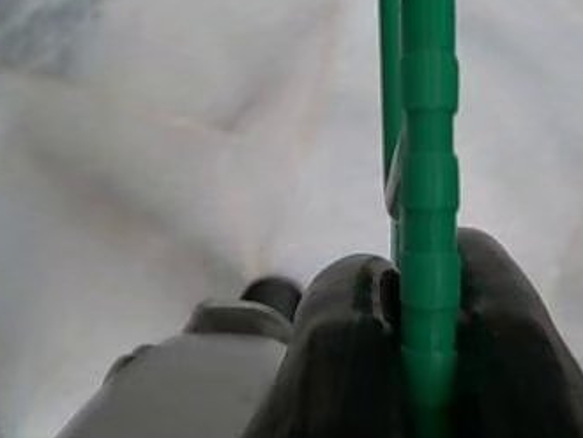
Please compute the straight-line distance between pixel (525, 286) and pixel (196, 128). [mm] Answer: 592
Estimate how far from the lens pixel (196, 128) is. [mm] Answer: 650
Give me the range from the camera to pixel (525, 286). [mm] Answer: 75
